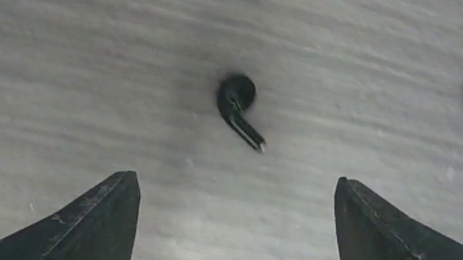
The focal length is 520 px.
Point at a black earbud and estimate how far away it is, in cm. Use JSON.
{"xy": [236, 91], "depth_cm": 20.2}
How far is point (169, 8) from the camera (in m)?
0.199
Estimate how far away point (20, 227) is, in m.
0.203
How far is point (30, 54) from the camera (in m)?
0.194
